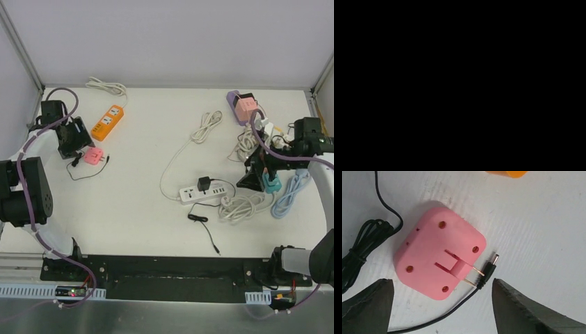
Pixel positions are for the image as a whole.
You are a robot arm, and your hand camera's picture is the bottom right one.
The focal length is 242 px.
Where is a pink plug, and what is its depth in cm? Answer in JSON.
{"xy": [439, 253], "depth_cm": 18.1}
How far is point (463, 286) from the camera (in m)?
0.224
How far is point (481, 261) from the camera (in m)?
0.220
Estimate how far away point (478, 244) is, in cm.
19.0
